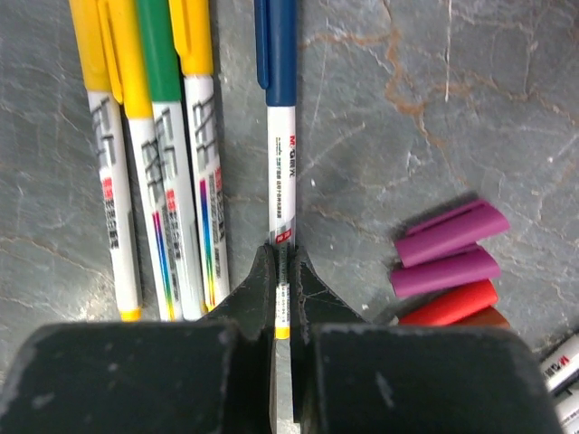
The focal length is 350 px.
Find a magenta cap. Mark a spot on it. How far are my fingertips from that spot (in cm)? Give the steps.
Where the fingertips would meet: at (284, 258), depth ≈ 14.9 cm
Magenta cap: at (477, 221), depth ≈ 13.3 cm
Forward = object depth − fingertip depth = 13.3 − 14.9 = -1.6 cm
Right of the fingertips ≈ 7.3 cm
Down from the fingertips ≈ -1.6 cm
Straight-line distance = √(forward² + right² + down²) = √((-1.6)² + 7.3² + (-1.6)²) = 7.6 cm
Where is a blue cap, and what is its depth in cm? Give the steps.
Pixel: (276, 15)
Opposite edges: (256, 53), (297, 53)
Apparent size = 297 − 256 = 41 px
Actual size ≈ 1.3 cm
Distance from the camera = focal length × actual size ÷ apparent size = 350 × 1.3 ÷ 41 = 11.1 cm
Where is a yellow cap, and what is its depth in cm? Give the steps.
Pixel: (190, 14)
Opposite edges: (173, 38), (210, 36)
Apparent size = √((210 − 173)² + (38 − 36)²) = 37 px
Actual size ≈ 1.2 cm
Distance from the camera = focal length × actual size ÷ apparent size = 350 × 1.2 ÷ 37 = 11.4 cm
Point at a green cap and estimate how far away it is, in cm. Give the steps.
Pixel: (161, 63)
Opposite edges: (144, 52), (173, 48)
Apparent size = √((173 − 144)² + (52 − 48)²) = 29 px
Actual size ≈ 1.0 cm
Distance from the camera = focal length × actual size ÷ apparent size = 350 × 1.0 ÷ 29 = 12.1 cm
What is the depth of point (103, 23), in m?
0.11
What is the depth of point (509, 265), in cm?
14.8
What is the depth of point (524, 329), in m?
0.16
